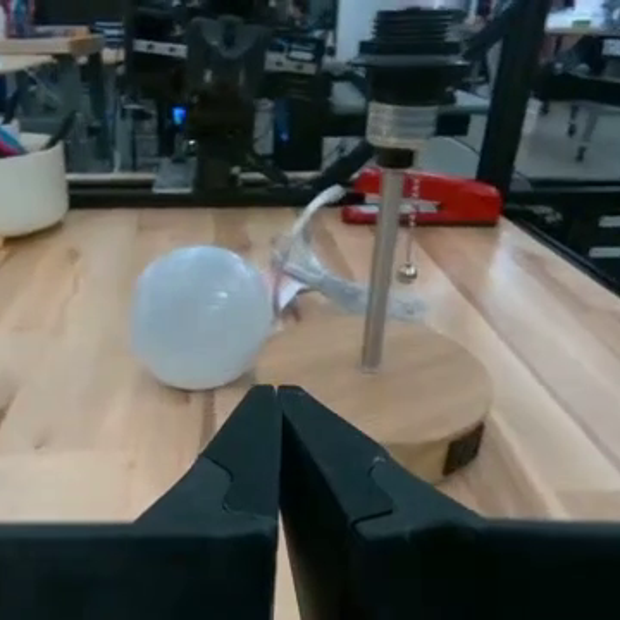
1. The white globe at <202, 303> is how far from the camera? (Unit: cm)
34.4 cm
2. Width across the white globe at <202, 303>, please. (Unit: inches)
3.6 in
